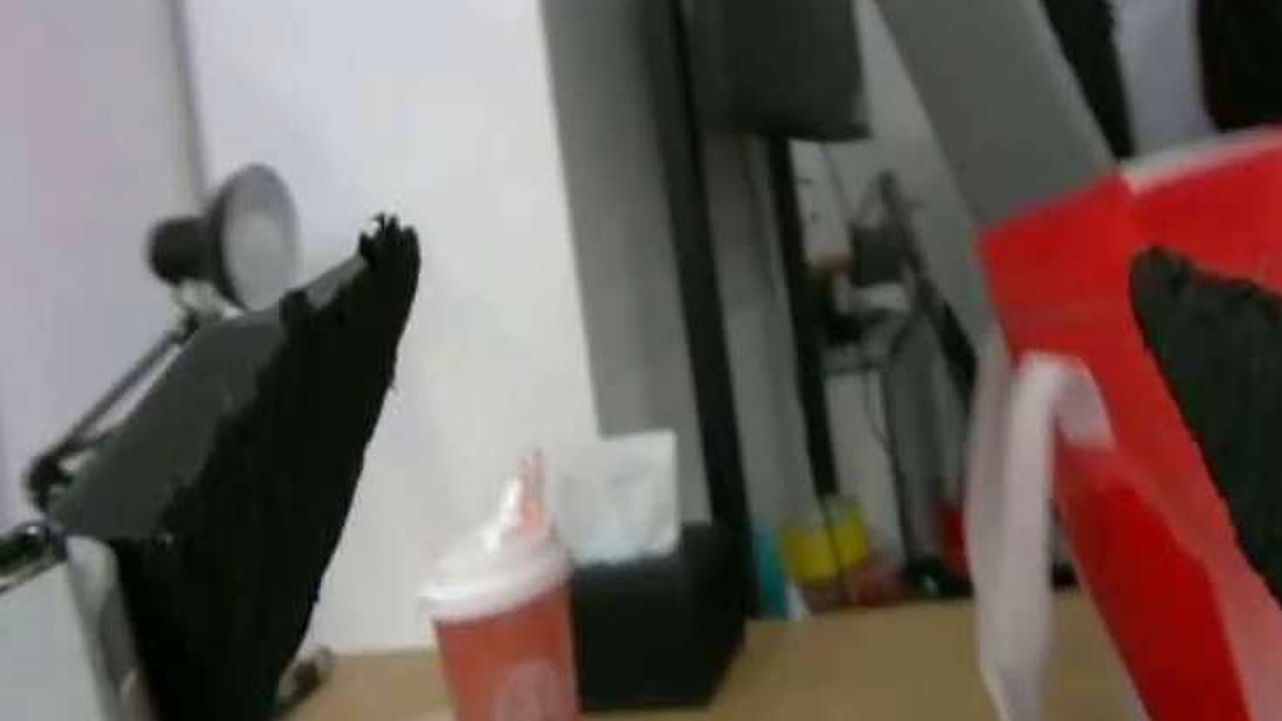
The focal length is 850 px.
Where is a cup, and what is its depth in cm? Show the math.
Location: (498, 599)
Edges: (446, 677), (574, 668)
Size in the image = sqrt((574 - 446)^2 + (677 - 668)^2) = 128 px
Actual size ≈ 7.0 cm
Distance = focal length * actual size / size in the image = 850 * 7.0 / 128 = 46.5 cm
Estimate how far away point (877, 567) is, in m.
1.106
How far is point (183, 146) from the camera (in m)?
1.101
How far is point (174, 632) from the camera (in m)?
0.072
